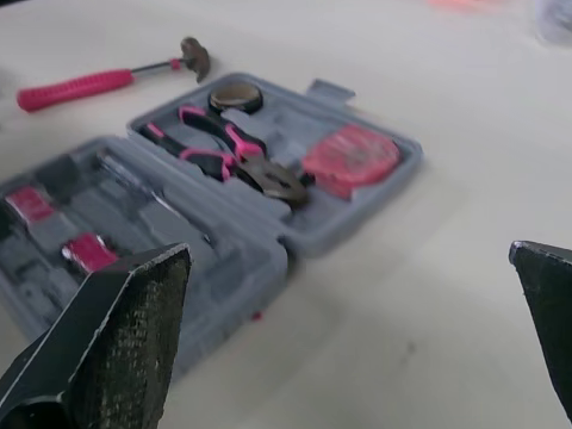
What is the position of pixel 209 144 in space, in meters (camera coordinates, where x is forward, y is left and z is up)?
(0.335, 0.055, 0.050)

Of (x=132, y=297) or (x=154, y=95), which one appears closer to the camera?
(x=132, y=297)

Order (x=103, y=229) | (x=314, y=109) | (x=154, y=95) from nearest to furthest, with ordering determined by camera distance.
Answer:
(x=103, y=229) → (x=314, y=109) → (x=154, y=95)

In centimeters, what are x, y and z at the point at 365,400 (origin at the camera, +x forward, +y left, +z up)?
(19.6, -3.4, -8.1)

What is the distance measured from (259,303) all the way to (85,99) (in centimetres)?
30.4

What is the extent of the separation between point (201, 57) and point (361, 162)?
9.42 inches

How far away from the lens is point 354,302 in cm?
23.4

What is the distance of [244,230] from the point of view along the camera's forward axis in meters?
0.259

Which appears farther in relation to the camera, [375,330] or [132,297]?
[375,330]

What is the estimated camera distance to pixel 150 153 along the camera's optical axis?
0.328 m

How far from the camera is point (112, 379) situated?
6.5cm

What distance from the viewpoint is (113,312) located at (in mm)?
67

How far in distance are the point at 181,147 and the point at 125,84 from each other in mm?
153

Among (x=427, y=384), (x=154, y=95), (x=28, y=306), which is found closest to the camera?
(x=427, y=384)

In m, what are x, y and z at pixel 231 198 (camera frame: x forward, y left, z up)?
(0.278, 0.033, 0.010)

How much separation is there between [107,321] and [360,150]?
0.824 ft

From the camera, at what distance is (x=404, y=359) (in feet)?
0.682

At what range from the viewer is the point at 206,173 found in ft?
1.016

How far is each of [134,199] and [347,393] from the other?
0.600 feet

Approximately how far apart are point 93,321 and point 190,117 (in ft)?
1.031

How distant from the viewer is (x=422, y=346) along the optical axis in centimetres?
21.2

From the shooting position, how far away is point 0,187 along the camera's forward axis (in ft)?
1.018

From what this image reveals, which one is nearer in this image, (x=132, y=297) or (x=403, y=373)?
(x=132, y=297)
